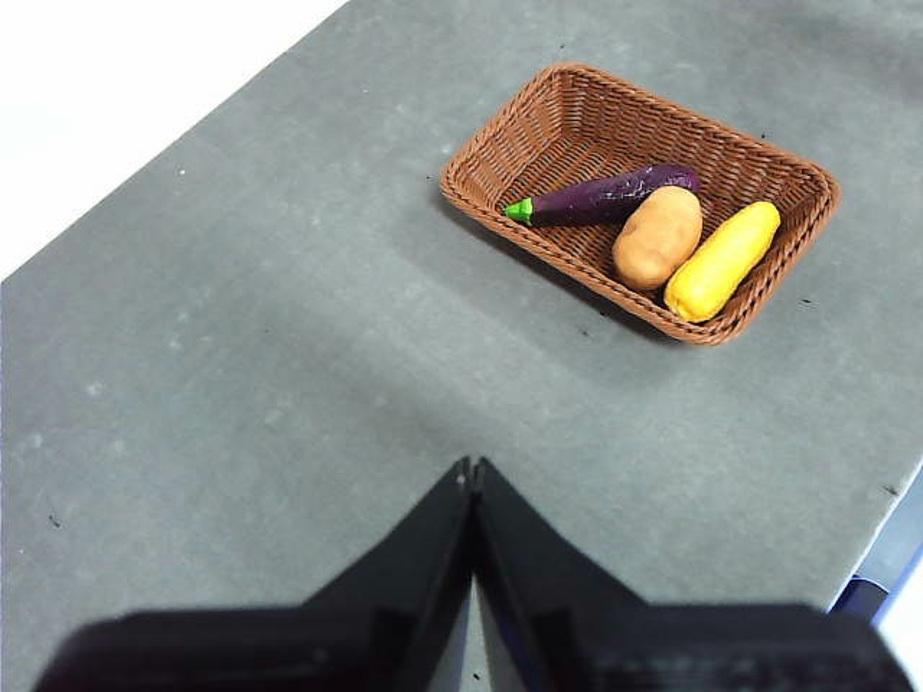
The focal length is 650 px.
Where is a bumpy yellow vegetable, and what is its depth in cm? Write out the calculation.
Pixel: (703, 284)
Edge pixels: (705, 240), (743, 277)
Apparent size = sqrt((743 - 705)**2 + (277 - 240)**2) = 53 px
True size ~ 4.1 cm
Depth = focal length * true size / apparent size = 650 * 4.1 / 53 = 50.3 cm
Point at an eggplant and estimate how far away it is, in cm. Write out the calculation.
Pixel: (603, 201)
Edge pixels: (597, 178), (608, 220)
Apparent size = sqrt((608 - 597)**2 + (220 - 178)**2) = 43 px
True size ~ 3.8 cm
Depth = focal length * true size / apparent size = 650 * 3.8 / 43 = 57.4 cm
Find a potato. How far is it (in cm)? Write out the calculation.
Pixel: (658, 238)
Edge pixels: (620, 278), (695, 197)
Apparent size = sqrt((695 - 620)**2 + (278 - 197)**2) = 110 px
True size ~ 9.0 cm
Depth = focal length * true size / apparent size = 650 * 9.0 / 110 = 53.2 cm
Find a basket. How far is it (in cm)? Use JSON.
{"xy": [579, 123], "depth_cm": 65.9}
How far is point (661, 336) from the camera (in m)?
0.553
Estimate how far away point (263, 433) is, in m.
0.567
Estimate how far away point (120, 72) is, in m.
0.678
